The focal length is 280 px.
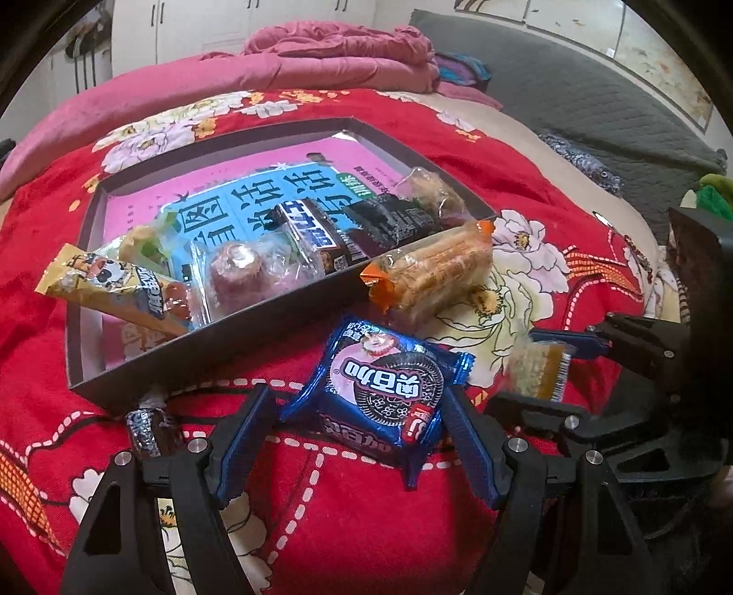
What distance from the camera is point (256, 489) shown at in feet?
0.324

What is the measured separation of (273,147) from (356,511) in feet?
1.076

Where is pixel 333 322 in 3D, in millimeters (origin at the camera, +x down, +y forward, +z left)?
(5, 153, 15)

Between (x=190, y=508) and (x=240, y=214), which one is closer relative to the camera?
(x=190, y=508)

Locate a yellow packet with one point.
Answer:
[109, 288]

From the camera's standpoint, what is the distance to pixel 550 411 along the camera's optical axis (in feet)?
0.337

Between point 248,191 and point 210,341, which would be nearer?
point 210,341

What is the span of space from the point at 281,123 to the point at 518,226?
27.4 cm

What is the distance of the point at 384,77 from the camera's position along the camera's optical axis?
0.639 m

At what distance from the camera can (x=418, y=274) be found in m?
0.137

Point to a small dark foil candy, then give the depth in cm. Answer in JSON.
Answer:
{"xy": [146, 428], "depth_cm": 8.8}

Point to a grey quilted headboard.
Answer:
[572, 92]

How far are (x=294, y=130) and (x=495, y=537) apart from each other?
0.359 metres

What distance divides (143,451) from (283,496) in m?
0.065

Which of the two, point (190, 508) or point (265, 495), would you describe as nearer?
point (190, 508)

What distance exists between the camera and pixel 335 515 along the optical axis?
0.098 metres

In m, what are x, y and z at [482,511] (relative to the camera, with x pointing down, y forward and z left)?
(0.096, 0.103, -0.059)

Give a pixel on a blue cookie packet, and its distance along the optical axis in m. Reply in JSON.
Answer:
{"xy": [382, 396], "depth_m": 0.117}

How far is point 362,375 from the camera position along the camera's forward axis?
12.1 cm

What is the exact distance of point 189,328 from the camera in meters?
0.120

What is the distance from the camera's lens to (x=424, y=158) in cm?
24.3
